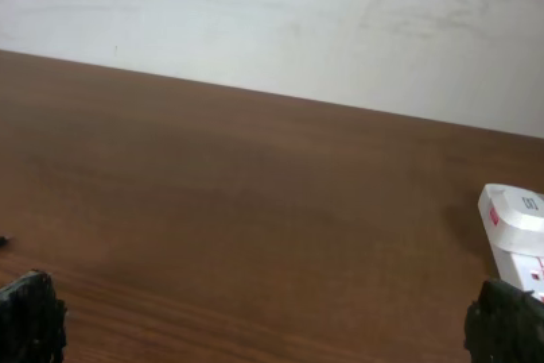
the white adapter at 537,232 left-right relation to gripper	Right.
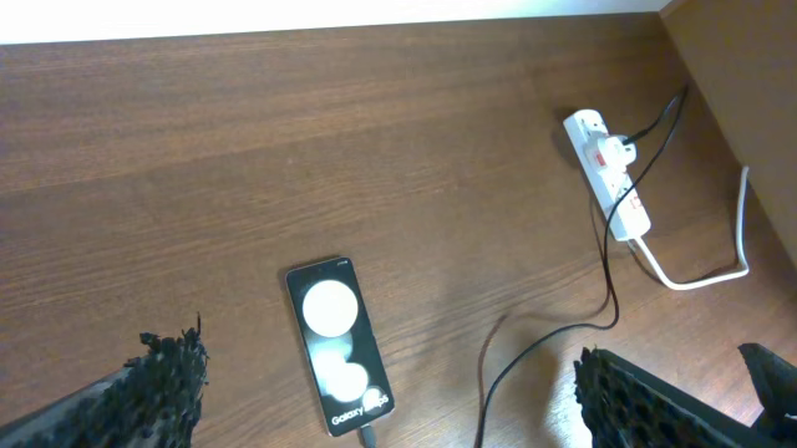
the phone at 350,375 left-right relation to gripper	Left.
